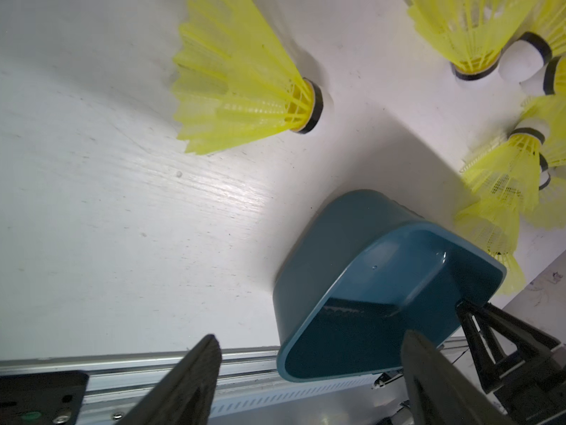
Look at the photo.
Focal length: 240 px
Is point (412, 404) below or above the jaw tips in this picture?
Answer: Point (412, 404) appears below the jaw tips in the picture.
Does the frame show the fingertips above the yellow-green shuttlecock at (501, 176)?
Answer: No.
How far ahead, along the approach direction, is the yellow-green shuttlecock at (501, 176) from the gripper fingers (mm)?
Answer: 138 millimeters more.
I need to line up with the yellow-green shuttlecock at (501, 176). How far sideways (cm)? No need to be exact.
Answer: Best guess: 17 centimeters right.
